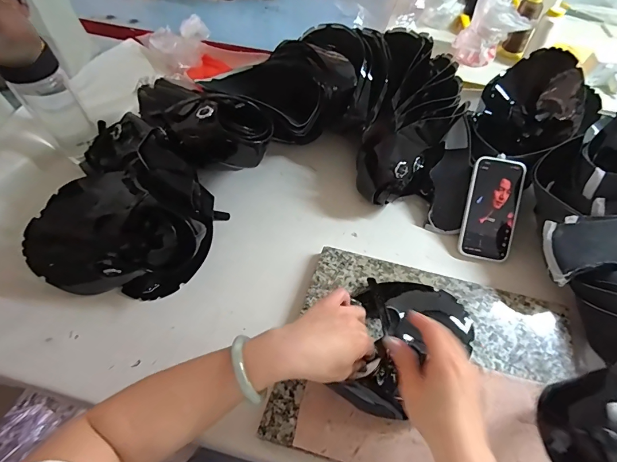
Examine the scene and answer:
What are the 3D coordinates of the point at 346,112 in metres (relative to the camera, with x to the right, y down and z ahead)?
(0.070, -0.215, 0.646)

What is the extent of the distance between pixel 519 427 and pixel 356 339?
24.2cm

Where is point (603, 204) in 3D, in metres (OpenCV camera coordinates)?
(0.409, -0.036, 0.467)

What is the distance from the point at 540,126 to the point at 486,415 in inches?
19.74

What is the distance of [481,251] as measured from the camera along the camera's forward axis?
579 mm

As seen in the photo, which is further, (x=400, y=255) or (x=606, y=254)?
(x=400, y=255)

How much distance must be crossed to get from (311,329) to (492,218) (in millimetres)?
386

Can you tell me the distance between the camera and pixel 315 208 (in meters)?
0.667

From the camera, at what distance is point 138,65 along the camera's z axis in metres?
0.870

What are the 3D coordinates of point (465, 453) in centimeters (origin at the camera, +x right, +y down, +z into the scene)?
(13.5, 19.1, 29.8)

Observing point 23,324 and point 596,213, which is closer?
point 596,213

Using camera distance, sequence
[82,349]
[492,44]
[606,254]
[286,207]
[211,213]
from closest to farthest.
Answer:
[606,254] < [82,349] < [211,213] < [286,207] < [492,44]

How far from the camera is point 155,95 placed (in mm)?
615

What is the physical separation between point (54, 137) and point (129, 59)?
0.897 feet

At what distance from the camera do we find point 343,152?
725 millimetres

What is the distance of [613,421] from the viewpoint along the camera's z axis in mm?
409

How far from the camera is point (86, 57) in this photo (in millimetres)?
797

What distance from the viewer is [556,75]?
0.586m

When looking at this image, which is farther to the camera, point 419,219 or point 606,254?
point 419,219

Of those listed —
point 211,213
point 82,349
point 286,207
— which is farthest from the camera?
point 286,207

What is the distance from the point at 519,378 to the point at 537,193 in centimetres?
30.5

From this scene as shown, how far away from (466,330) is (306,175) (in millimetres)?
406

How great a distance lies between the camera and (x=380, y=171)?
59.2cm
